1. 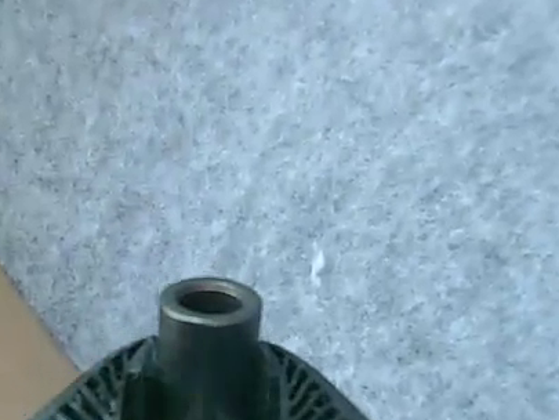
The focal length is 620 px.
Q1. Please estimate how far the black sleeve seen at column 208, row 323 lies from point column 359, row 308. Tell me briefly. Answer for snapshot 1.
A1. About 7.7 cm apart.

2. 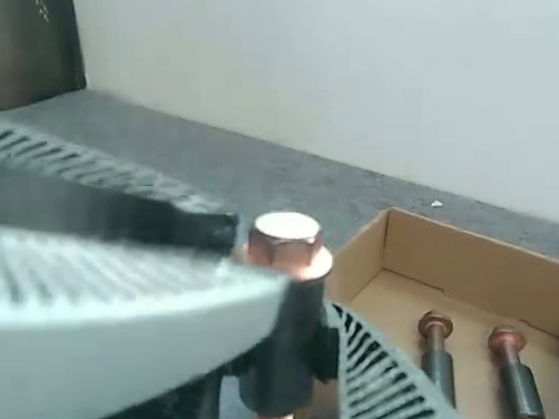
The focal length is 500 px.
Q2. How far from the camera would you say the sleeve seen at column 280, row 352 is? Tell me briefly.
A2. 11.2 cm, roughly.

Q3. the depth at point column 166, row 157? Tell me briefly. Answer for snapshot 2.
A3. Around 55.1 cm.

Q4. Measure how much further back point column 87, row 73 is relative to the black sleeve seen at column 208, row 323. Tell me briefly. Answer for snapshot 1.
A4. Point column 87, row 73 is 12.1 cm farther back.

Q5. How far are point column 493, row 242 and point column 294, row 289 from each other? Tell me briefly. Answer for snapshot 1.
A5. Best guess: 5.6 cm.

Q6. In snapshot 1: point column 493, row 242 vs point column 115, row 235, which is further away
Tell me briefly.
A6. Point column 115, row 235 is the more distant one.

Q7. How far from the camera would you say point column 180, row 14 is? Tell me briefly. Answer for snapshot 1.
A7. Around 21.4 cm.

